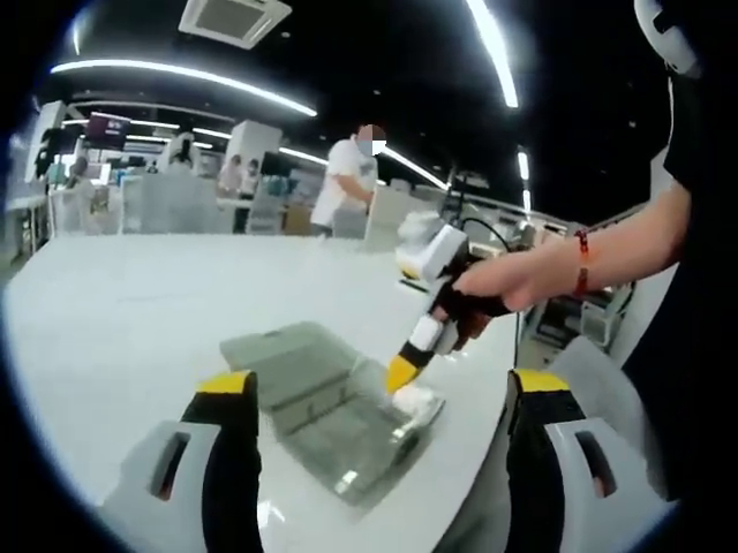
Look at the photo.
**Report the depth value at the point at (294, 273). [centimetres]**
About 71 cm from the camera.

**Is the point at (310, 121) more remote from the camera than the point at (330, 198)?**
Yes

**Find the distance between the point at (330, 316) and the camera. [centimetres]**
It's roughly 51 cm from the lens.

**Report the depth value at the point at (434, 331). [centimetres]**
That's 22 cm.

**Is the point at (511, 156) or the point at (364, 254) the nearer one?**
Pretty sure it's the point at (364, 254).

